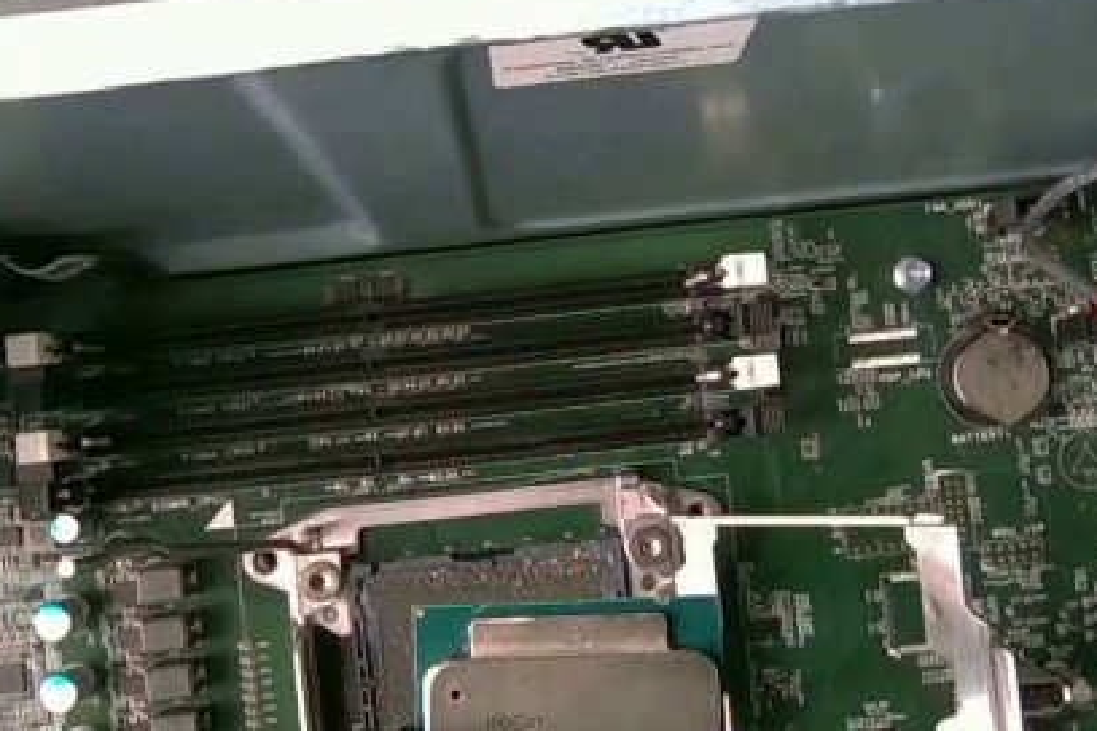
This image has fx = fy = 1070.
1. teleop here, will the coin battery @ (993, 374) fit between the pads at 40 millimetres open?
Yes.
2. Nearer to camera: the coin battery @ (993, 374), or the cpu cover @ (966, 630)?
cpu cover
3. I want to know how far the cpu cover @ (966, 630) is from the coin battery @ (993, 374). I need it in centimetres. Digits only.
6.8
